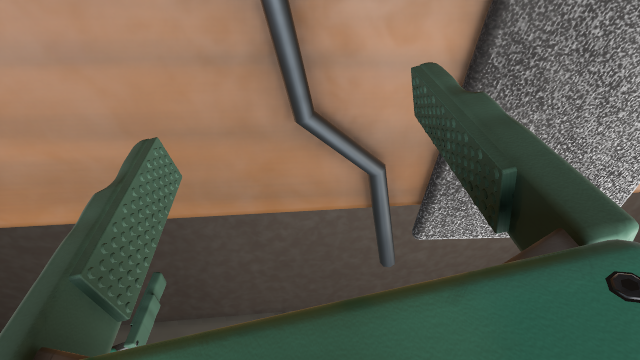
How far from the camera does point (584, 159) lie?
0.284 m

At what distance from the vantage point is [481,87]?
0.233 metres

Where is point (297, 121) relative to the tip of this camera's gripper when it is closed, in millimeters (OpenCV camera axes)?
(-2, -17, 91)

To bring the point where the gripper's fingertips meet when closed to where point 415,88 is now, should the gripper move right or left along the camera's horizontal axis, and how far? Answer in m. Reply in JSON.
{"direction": "right", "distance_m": 0.050}

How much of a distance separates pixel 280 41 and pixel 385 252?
21.6 cm

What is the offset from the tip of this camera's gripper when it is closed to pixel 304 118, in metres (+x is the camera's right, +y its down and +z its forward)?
(0.003, -0.019, 0.087)

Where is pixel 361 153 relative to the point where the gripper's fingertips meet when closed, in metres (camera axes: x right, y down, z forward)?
(0.044, 0.003, 0.113)

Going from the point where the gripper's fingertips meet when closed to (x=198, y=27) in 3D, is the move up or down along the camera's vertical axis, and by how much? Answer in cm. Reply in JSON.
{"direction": "up", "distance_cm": 6.8}

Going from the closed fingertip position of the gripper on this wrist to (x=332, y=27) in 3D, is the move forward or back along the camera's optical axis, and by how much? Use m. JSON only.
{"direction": "forward", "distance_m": 0.069}

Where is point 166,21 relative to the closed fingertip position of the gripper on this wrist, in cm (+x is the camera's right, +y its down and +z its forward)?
(-7.7, -7.0, 5.7)

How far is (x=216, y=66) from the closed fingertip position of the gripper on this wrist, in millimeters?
105

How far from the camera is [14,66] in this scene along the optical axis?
0.207m

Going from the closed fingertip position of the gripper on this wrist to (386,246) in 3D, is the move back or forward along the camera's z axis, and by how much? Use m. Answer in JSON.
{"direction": "forward", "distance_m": 0.179}

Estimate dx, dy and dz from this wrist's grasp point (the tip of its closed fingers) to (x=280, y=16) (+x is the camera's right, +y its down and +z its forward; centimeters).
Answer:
(-0.9, -6.9, 4.8)

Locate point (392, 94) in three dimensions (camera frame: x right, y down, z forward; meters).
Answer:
(0.052, -0.061, 0.245)

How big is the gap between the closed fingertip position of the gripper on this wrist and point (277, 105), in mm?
103

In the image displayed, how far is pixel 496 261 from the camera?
1.653 m

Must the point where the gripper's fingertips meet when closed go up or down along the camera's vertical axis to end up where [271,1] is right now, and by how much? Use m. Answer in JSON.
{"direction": "up", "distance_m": 0.074}
